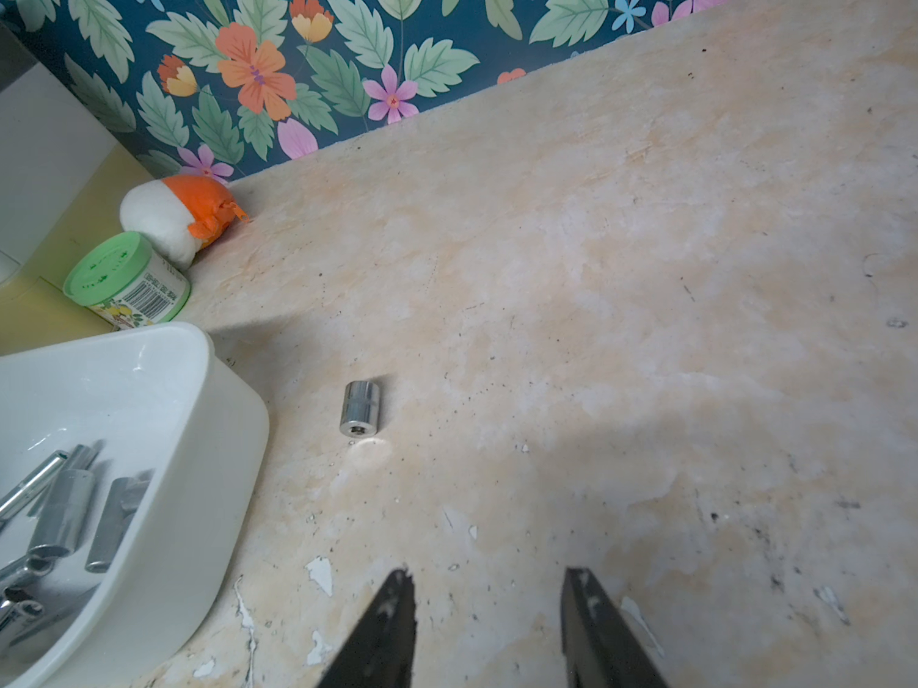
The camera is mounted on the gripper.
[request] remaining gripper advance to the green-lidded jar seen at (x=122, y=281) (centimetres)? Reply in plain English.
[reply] The fingertips would come level with the green-lidded jar seen at (x=122, y=281) after a forward move of 24.5cm.
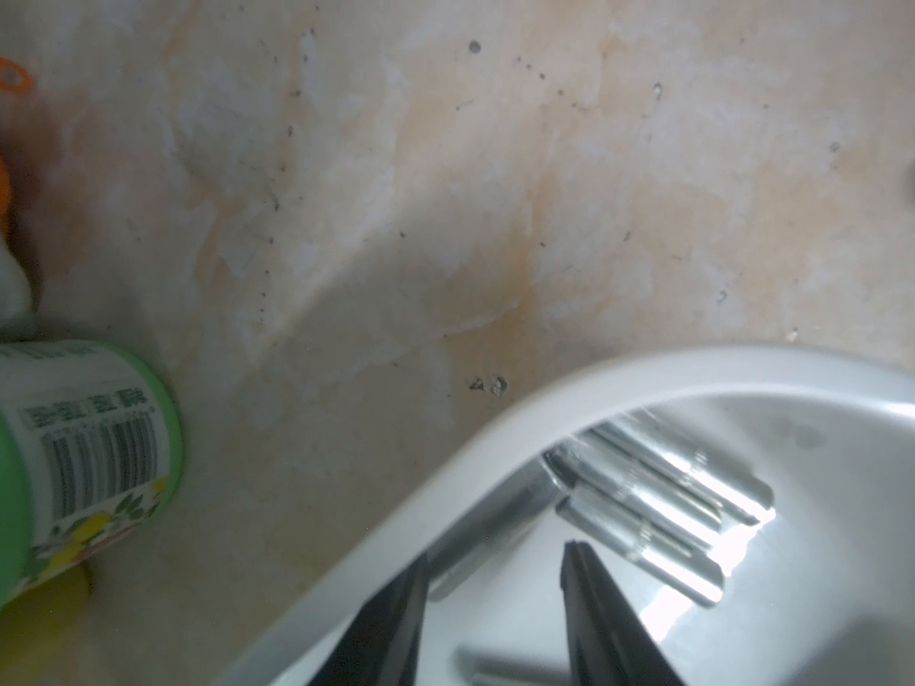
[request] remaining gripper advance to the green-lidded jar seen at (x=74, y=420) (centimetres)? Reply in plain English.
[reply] The fingertips would come level with the green-lidded jar seen at (x=74, y=420) after a forward move of 1.9cm.
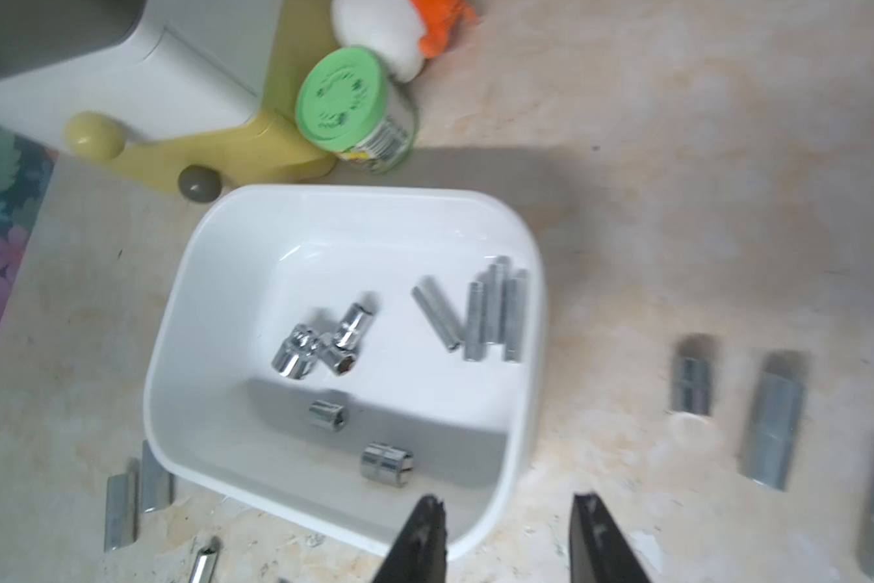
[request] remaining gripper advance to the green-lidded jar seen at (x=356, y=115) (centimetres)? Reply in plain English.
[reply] The fingertips would come level with the green-lidded jar seen at (x=356, y=115) after a forward move of 23.4cm.
